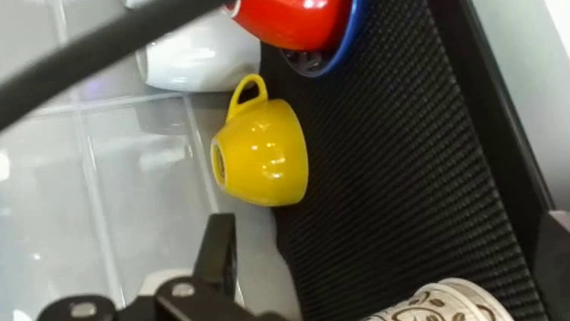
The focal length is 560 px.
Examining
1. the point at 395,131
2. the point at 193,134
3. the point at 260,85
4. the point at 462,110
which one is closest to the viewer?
the point at 462,110

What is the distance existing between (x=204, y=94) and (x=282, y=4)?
26.7 centimetres

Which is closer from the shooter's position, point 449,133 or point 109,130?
point 449,133

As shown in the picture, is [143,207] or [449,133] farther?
[143,207]

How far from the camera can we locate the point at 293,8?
33.0 centimetres

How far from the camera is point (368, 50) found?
34.3 cm

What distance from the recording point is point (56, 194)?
0.507 metres

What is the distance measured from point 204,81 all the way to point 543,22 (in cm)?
32.7

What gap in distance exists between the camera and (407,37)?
0.306m

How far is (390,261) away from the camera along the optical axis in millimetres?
361

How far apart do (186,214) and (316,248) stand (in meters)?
0.140

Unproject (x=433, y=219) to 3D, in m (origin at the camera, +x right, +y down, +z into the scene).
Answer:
(0.082, 0.033, 0.309)

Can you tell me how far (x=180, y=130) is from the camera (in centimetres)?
56.3

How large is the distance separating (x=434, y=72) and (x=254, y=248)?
12.32 inches

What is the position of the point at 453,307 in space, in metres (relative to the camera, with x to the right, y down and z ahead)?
(0.079, 0.069, 0.262)

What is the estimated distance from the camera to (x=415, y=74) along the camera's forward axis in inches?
11.90

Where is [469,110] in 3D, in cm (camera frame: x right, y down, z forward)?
(8.8, -2.4, 26.8)

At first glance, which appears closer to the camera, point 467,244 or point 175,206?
point 467,244

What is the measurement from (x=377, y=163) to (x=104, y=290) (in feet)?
0.925

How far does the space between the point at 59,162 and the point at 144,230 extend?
0.101m

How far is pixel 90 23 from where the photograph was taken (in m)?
0.570

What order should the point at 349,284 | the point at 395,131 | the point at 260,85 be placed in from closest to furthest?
the point at 395,131
the point at 349,284
the point at 260,85

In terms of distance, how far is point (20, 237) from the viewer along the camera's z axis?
0.486 metres
